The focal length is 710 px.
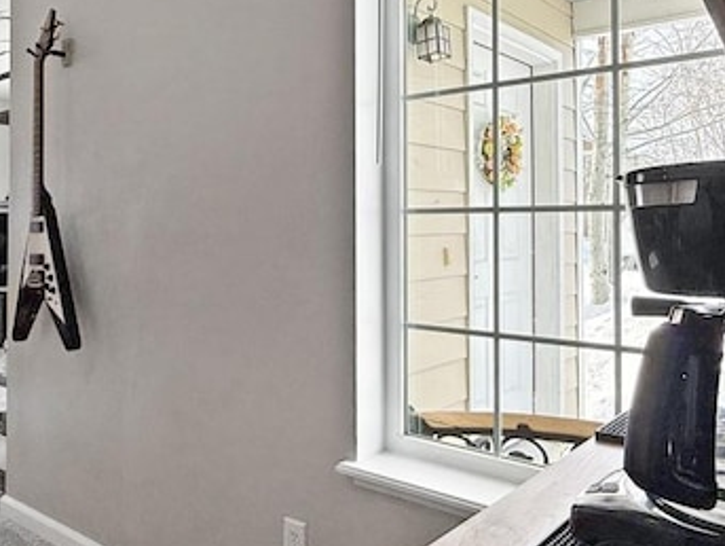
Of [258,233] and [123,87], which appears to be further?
[123,87]

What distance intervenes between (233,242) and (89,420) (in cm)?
105

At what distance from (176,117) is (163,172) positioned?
0.18 m

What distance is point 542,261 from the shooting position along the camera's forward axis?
5.50ft

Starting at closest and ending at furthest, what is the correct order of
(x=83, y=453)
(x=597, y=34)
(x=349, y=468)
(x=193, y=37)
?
1. (x=597, y=34)
2. (x=349, y=468)
3. (x=193, y=37)
4. (x=83, y=453)

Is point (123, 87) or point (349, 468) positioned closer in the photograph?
point (349, 468)

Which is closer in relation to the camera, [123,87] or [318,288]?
[318,288]

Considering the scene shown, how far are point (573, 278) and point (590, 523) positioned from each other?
865 millimetres

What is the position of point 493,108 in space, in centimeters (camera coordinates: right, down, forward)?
(32, -40, 169)

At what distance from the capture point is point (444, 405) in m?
1.88

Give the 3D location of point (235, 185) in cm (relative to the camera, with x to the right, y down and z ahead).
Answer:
(-37, -26, 204)

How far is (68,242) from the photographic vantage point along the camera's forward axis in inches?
106

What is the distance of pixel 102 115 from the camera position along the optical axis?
2494 millimetres

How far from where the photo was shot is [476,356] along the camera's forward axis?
179 cm

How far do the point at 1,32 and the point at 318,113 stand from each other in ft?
13.1

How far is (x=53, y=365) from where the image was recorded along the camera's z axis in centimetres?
281

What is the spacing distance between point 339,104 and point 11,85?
6.11ft

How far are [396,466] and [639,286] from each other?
71cm

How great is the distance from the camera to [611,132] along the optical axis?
151 centimetres

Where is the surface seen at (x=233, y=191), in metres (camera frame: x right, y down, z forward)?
(-0.37, -0.24, 2.04)

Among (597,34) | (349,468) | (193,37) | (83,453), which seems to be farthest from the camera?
(83,453)

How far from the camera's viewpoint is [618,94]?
4.88 feet

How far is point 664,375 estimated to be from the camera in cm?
80
